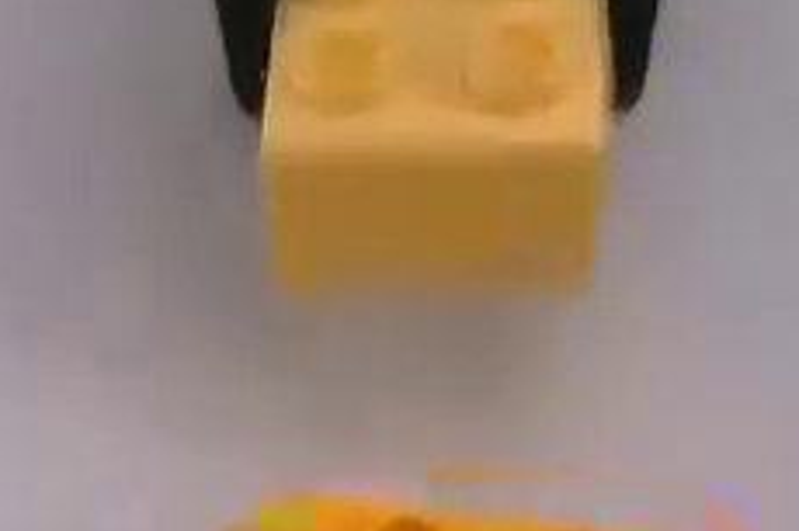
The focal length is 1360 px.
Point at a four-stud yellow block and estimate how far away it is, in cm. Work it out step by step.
Location: (435, 116)
Opposite edges: (265, 102), (609, 102)
Span in pixels = 609 − 265 = 344 px
True span ≈ 3.2 cm
Depth = focal length × true span / span in pixels = 1360 × 3.2 / 344 = 12.7 cm
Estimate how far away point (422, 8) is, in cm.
13.8
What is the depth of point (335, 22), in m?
0.14
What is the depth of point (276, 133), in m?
0.13
